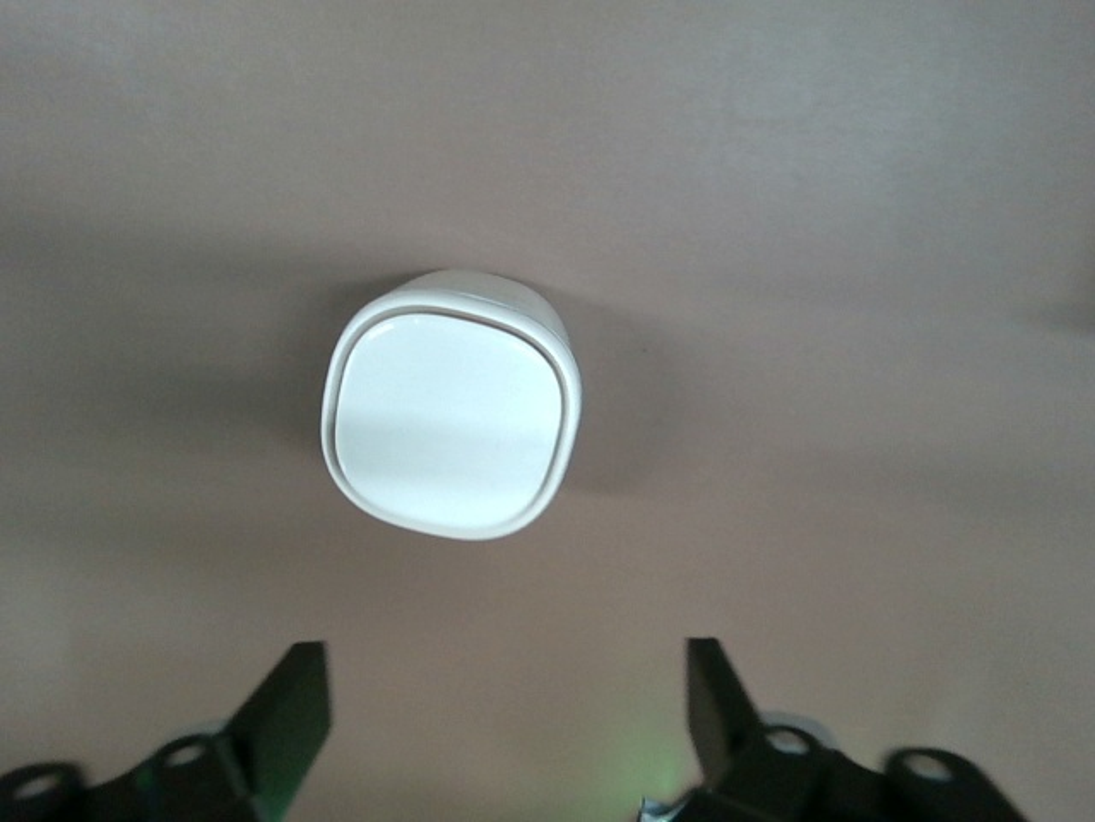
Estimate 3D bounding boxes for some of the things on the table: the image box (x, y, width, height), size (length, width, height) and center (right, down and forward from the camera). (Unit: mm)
1. white plastic container: [322, 271, 260, 268]; [125, 124, 140]; [-48, -17, 397] mm

